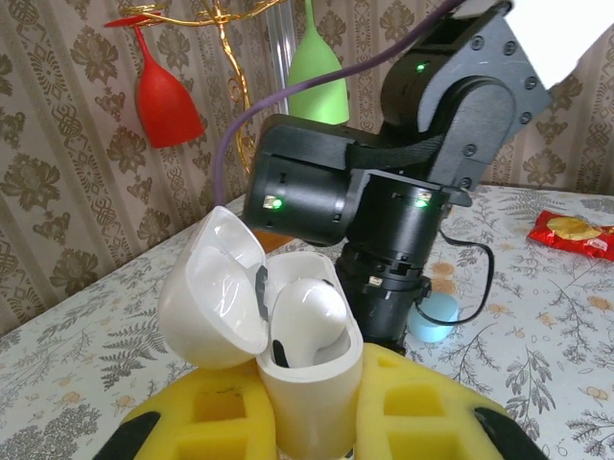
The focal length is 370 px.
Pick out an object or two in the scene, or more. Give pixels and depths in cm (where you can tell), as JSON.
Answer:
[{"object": "green glass", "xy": [321, 67]}, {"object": "open charging case", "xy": [313, 393], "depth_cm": 6.8}, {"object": "red glass", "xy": [165, 96]}]

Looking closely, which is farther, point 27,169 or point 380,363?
point 27,169

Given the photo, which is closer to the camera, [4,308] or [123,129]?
[4,308]

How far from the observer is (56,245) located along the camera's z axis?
50.7 cm

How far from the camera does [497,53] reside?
0.594 ft

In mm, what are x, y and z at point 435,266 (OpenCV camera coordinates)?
(162, 47, 485)

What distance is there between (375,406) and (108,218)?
0.594 metres

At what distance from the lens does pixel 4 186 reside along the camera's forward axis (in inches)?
17.66

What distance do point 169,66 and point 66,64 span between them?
0.167 meters

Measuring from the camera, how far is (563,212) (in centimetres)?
57.2

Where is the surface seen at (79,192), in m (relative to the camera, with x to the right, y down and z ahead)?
(-0.326, -0.054, 0.523)

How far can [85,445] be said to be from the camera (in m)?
0.311

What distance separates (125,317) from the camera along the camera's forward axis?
46.0 centimetres

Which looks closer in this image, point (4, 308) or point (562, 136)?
point (4, 308)

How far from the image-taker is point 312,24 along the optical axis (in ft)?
1.520

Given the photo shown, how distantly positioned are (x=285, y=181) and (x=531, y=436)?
265mm

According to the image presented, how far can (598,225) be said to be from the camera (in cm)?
52.7
